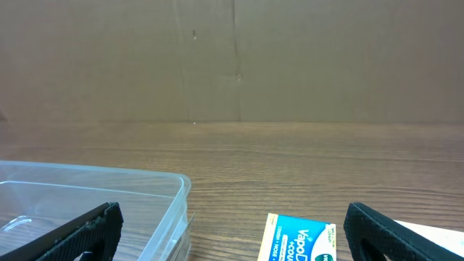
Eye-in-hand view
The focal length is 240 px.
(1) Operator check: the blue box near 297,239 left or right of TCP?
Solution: Right.
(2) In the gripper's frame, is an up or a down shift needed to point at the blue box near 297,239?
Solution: Down.
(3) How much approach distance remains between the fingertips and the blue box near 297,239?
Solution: 11.8cm.
